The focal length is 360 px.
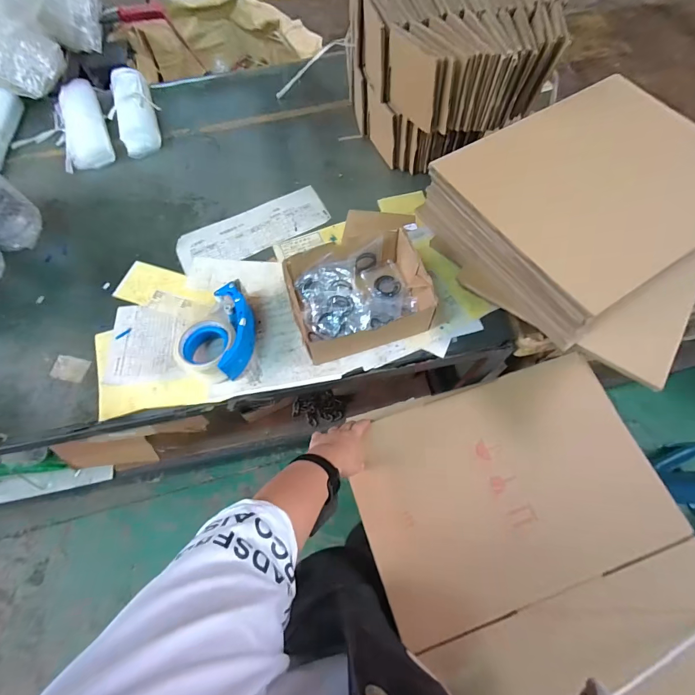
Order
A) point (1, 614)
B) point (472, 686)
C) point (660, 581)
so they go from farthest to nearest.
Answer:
point (1, 614), point (660, 581), point (472, 686)

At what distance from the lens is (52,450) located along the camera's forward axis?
796mm

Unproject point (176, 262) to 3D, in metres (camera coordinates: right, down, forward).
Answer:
(-0.321, -0.160, 0.665)

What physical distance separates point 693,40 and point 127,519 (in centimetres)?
222.3

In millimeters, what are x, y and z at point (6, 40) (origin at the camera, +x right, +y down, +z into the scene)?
(-658, -593, 671)

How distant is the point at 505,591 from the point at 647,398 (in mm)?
1100

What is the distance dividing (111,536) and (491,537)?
131.5 cm

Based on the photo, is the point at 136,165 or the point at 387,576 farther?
the point at 136,165

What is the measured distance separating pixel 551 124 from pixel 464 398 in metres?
0.489

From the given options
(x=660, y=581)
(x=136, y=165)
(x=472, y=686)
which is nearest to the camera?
(x=472, y=686)

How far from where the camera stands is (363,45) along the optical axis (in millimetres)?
635

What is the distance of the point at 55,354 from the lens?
592 mm

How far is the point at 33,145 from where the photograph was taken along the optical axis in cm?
77.4

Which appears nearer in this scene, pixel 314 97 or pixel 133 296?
pixel 133 296

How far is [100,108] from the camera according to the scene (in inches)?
30.76

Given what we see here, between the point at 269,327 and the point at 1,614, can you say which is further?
the point at 1,614

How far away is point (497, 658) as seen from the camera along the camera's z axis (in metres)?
0.515

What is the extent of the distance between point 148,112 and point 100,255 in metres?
0.334

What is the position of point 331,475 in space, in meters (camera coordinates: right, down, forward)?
(-0.021, 0.162, 0.460)

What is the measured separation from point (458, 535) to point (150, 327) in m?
0.621

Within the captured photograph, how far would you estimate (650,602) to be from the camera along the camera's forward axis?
0.564 m

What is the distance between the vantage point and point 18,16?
28.26 inches

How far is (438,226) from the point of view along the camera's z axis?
625 millimetres
